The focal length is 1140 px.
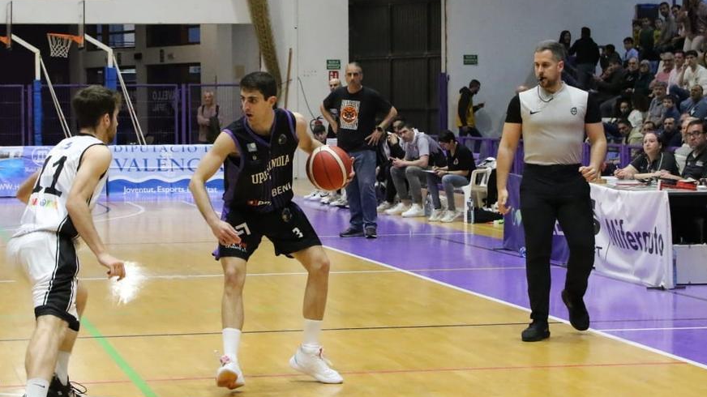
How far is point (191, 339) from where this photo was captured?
729 cm

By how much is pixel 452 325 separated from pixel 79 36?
17339 millimetres

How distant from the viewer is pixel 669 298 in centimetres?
910

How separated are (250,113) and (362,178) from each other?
23.8 ft

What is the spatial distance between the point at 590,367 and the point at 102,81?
26.3 m

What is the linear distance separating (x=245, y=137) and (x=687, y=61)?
14931mm

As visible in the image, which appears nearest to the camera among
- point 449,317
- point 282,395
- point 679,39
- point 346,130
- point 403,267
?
point 282,395

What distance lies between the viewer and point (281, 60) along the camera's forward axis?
2574 cm

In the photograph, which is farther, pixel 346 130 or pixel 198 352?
pixel 346 130

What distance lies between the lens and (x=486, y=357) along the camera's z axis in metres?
6.71

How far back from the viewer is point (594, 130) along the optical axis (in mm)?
7398

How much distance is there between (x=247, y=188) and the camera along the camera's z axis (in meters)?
6.00

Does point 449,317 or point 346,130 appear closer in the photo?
point 449,317

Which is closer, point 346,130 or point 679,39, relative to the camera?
point 346,130

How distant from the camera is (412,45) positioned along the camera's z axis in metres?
29.5

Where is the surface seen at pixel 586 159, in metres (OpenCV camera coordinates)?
(3.31, -0.56, 16.38)

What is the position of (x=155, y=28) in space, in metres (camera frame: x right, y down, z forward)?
(-5.63, -4.82, 32.16)

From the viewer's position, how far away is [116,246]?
1258 cm

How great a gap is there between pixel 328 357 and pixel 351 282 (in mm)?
3202

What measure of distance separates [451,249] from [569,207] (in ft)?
16.5

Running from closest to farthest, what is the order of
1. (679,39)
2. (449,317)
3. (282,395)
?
(282,395)
(449,317)
(679,39)

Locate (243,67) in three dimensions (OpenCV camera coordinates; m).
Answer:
(-2.64, -3.14, 27.29)

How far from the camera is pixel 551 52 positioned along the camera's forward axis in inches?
288
